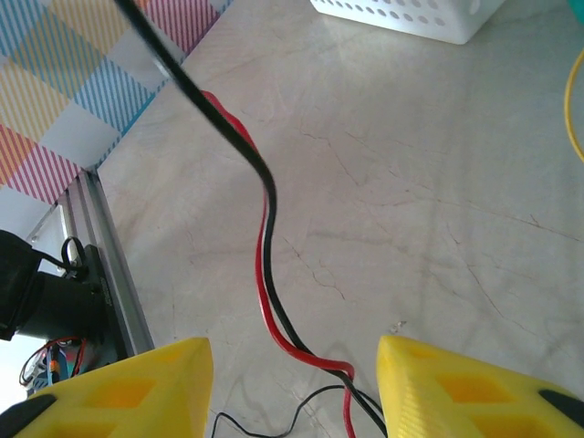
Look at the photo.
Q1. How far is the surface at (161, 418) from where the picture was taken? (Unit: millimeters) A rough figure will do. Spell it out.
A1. Sixty-two millimetres.

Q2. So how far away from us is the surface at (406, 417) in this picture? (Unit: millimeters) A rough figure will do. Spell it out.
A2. Seventy-two millimetres.

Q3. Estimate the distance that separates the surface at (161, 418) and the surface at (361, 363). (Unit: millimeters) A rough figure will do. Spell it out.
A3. One hundred sixty-five millimetres.

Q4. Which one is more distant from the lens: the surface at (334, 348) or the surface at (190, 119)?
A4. The surface at (190, 119).

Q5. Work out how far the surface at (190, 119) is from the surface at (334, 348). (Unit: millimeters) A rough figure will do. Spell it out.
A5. Three hundred fifty-two millimetres.

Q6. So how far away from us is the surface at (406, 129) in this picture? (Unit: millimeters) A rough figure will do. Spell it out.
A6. Two hundred fifty-seven millimetres.

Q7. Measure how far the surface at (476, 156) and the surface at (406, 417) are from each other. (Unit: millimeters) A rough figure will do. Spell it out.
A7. One hundred ninety millimetres.

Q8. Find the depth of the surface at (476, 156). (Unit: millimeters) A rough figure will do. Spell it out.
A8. Two hundred eighteen millimetres.

